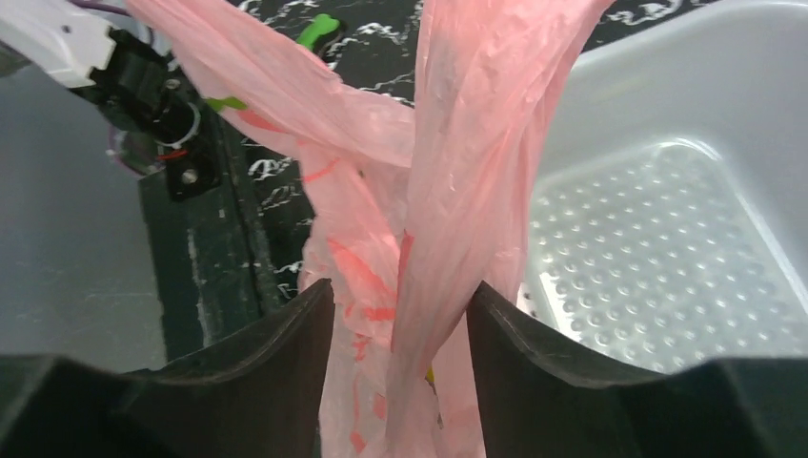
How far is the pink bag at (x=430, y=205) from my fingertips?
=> Around 3.6cm
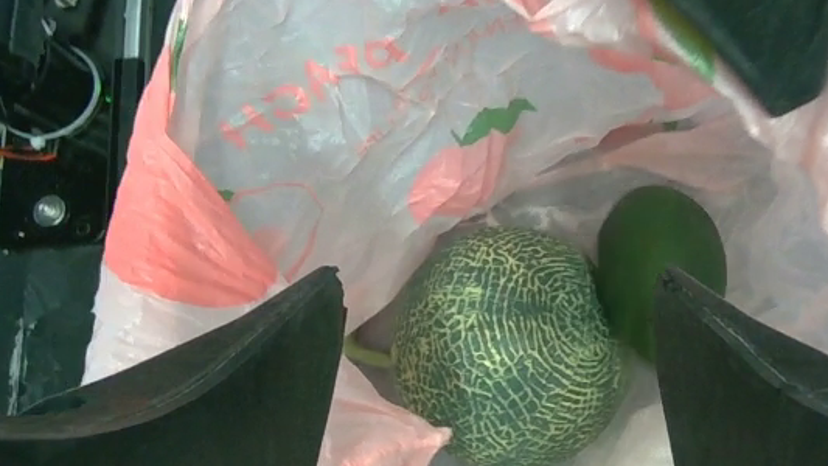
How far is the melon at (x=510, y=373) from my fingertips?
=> Around 15.1cm
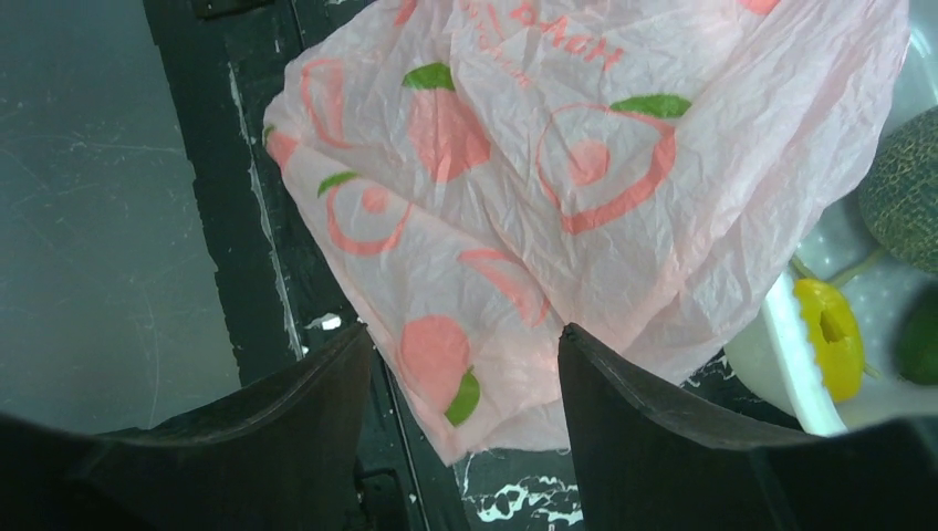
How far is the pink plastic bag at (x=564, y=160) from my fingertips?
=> Around 13.3cm
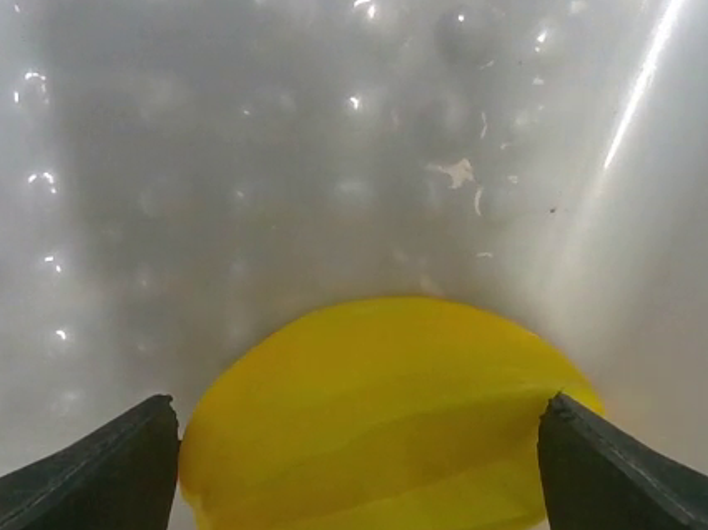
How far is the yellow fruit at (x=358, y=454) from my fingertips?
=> Around 1.2cm
